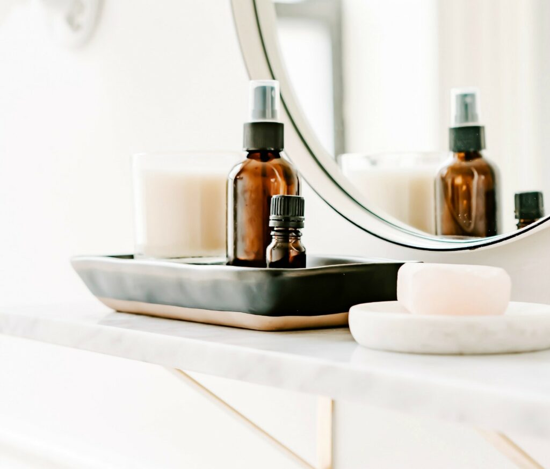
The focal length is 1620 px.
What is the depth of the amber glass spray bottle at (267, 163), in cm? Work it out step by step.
Endpoints: (268, 80), (260, 267)
Physical size ≈ 10.6 cm
Size in pixels = √((268 − 260)² + (267 − 80)²) = 187 px
Depth = focal length × physical size ÷ size in pixels = 1620 × 10.6 ÷ 187 = 91.8 cm
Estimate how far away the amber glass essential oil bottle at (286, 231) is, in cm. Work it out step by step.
Endpoints: (286, 195), (285, 268)
Physical size ≈ 3.9 cm
Size in pixels = √((286 − 285)² + (268 − 195)²) = 73 px
Depth = focal length × physical size ÷ size in pixels = 1620 × 3.9 ÷ 73 = 86.5 cm
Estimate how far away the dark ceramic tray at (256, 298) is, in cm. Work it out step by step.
Endpoints: (90, 292), (395, 294)
Physical size ≈ 16.3 cm
Size in pixels = √((395 − 90)² + (294 − 292)²) = 305 px
Depth = focal length × physical size ÷ size in pixels = 1620 × 16.3 ÷ 305 = 86.6 cm
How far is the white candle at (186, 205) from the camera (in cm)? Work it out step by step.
Endpoints: (133, 158), (240, 158)
Physical size ≈ 6.4 cm
Size in pixels = 240 − 133 = 107 px
Depth = focal length × physical size ÷ size in pixels = 1620 × 6.4 ÷ 107 = 96.9 cm
